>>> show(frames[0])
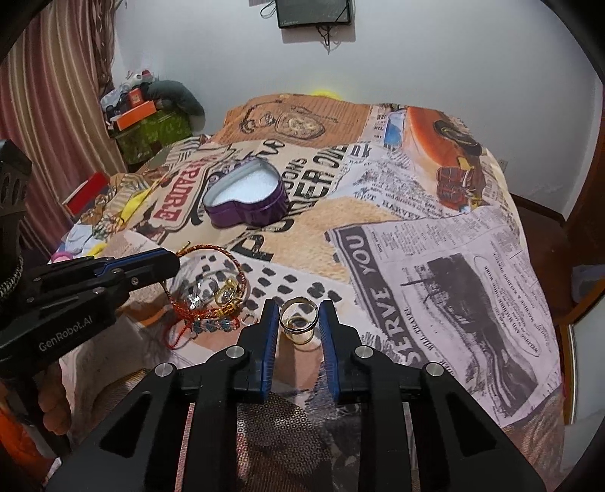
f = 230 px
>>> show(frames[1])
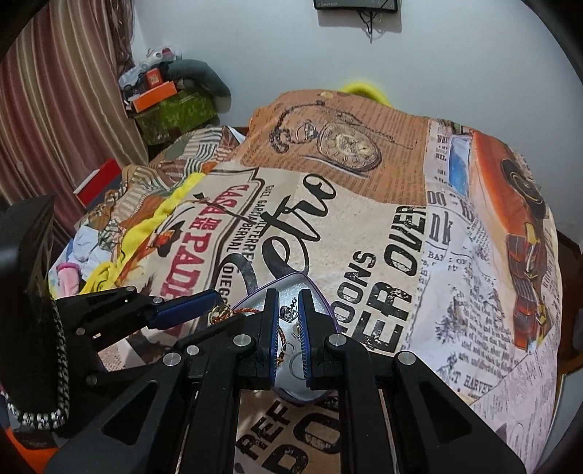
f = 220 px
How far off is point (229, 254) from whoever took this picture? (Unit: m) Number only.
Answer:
0.231
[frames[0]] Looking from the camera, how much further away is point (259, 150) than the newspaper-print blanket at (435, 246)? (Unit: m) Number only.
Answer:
0.212
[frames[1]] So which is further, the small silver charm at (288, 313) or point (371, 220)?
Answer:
point (371, 220)
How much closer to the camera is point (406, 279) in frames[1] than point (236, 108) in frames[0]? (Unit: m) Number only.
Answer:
0.406
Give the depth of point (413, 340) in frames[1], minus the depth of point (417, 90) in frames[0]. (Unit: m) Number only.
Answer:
-0.792
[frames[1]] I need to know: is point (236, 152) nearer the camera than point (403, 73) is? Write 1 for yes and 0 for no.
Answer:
1
